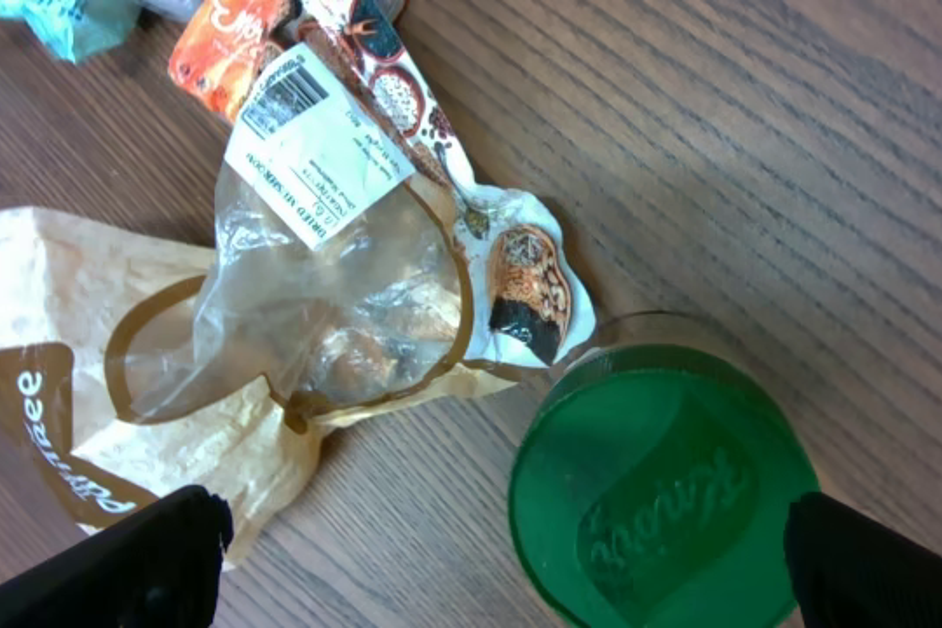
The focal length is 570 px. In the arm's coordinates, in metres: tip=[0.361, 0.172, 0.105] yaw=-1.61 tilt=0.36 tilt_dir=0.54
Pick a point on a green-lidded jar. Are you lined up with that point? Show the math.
Green-lidded jar: pixel (663, 470)
Where the gripper would land: (543, 456)
Offset right in the image: about 0.025 m
Offset up in the image: about -0.001 m
Image right, in the arm's axes = (cos(yaw), sin(yaw)) = (cos(-1.61), sin(-1.61)) = (-0.039, -0.999)
Image up, in the arm's axes = (-sin(yaw), cos(yaw)) = (0.999, -0.039)
Move = offset right * image right + offset up * image up = 0.025 * (-0.039, -0.999) + (-0.001) * (0.999, -0.039) = (-0.002, -0.025) m
New position = tip + move = (0.361, 0.172) + (-0.002, -0.025) = (0.359, 0.147) m
Length of the move = sqrt((-0.002)^2 + (-0.025)^2) = 0.025 m
Lined up (within 0.02 m)? 0.025 >= 0.02, so no
